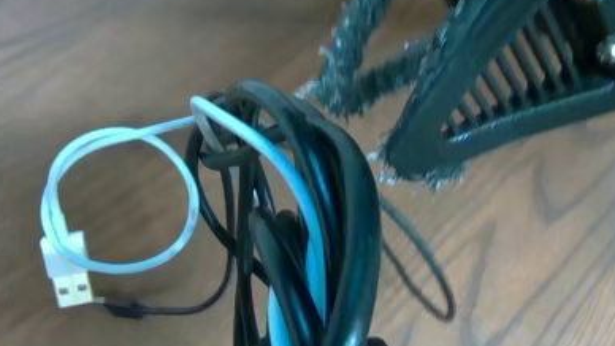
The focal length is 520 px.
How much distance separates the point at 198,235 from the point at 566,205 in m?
0.306

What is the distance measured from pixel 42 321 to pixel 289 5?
34.5 centimetres

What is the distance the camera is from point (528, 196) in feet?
1.415

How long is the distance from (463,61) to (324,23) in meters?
0.387

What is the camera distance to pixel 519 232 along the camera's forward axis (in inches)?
16.33

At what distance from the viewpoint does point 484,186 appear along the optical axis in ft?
1.416

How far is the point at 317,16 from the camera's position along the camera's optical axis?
0.501 meters

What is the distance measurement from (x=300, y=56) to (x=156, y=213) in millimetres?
193

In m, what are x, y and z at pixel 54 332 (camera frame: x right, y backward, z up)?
(-0.171, -0.350, -0.108)

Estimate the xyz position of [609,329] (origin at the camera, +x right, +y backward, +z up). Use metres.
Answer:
(0.233, -0.384, -0.120)

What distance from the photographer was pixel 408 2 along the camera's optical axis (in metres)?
0.520

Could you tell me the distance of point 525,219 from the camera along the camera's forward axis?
42.1 cm

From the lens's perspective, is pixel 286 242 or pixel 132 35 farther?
pixel 132 35

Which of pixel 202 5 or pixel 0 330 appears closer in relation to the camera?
pixel 0 330

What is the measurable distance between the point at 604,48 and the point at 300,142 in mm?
89

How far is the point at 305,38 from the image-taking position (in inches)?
19.13

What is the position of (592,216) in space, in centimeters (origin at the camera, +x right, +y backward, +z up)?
(24.2, -42.8, -3.7)

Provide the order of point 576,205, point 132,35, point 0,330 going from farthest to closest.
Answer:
point 132,35
point 576,205
point 0,330

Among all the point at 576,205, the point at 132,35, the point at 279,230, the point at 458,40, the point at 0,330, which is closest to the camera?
the point at 279,230

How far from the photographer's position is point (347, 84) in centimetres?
17.5

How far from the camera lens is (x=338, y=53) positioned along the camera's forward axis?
0.566ft

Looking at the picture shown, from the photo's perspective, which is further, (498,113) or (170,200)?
(170,200)

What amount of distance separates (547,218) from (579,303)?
7.3 cm
